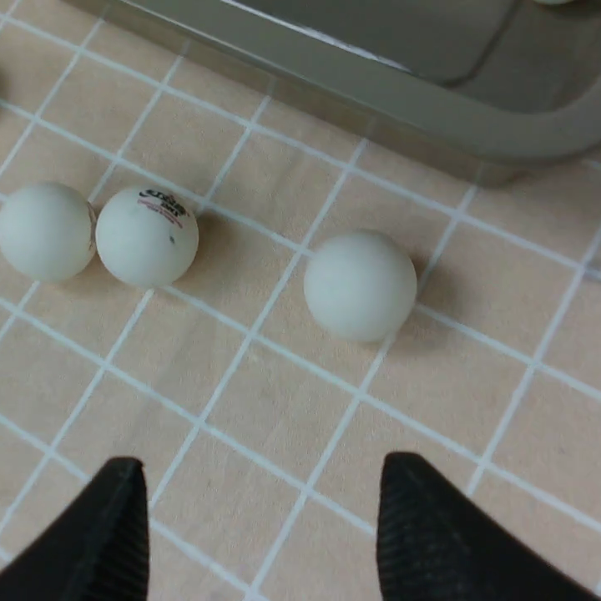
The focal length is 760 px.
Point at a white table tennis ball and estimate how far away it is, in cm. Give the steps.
Pixel: (361, 270)
Endpoints: (319, 247), (400, 325)
Size in pixels = √((400 - 319)² + (325 - 247)²) = 112 px
True size ≈ 4.0 cm
Depth = focal length · true size / size in pixels = 760 · 4.0 / 112 = 27.1 cm
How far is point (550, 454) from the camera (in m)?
0.26
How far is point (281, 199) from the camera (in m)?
0.31
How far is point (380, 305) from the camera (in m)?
0.26
